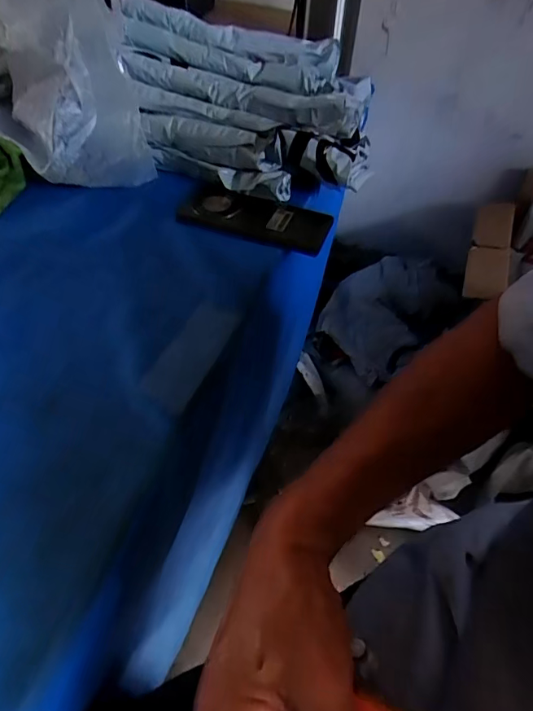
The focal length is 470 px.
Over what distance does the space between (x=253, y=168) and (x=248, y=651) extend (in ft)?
1.495

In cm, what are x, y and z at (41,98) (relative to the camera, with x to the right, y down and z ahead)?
(-25.7, -29.5, 53.8)

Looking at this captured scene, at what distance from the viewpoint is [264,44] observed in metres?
0.536

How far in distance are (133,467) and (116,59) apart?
0.499 metres

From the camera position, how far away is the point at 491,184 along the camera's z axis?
0.873 metres

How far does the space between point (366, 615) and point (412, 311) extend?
72.7 centimetres

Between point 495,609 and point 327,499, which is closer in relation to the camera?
point 327,499

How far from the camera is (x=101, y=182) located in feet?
1.728

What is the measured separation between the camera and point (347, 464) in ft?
0.925

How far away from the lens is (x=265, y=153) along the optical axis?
519mm

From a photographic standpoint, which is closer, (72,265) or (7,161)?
(72,265)

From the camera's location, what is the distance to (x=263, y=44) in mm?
537

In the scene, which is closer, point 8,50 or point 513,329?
point 513,329

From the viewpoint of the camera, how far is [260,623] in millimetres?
227

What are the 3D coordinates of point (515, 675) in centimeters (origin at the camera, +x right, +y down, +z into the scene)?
(14.5, 18.6, 27.6)

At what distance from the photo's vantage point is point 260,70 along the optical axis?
547 mm

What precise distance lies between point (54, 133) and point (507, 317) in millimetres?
484

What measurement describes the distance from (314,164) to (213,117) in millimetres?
131

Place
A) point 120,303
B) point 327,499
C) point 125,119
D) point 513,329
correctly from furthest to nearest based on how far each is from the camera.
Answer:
point 125,119, point 120,303, point 513,329, point 327,499

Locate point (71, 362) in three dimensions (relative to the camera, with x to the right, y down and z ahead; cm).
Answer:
(-15.8, 0.5, 38.1)

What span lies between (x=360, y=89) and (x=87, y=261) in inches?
14.74

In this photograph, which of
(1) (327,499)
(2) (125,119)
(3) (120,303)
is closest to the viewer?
(1) (327,499)

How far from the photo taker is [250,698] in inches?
8.31
